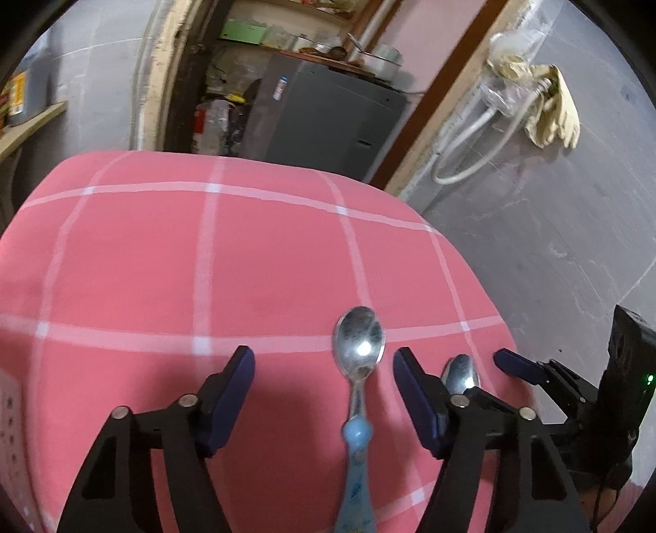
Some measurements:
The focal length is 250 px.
what's the real distance the point at (185,167) to the point at (276,477)
a. 21cm b. 43cm c. 89cm
Answer: a
Let me know the depth of the point at (390,400).
a. 9cm b. 13cm c. 21cm
Answer: b
Tell me which of the point at (421,283) and the point at (185,167) is more distant from the lens.
a. the point at (421,283) b. the point at (185,167)
Answer: a
how far apart the point at (441,442) and the point at (125,230)
a. 37cm b. 19cm
Answer: b
Could you check which is nearer to the camera, the point at (421,405) or the point at (125,230)?
a. the point at (421,405) b. the point at (125,230)
Answer: a
Can you tell if the point at (441,442) is more than 10cm away from the camera?
a. Yes b. No
Answer: b
how far apart the point at (421,405) and the point at (421,283)
a. 9cm b. 13cm
Answer: b
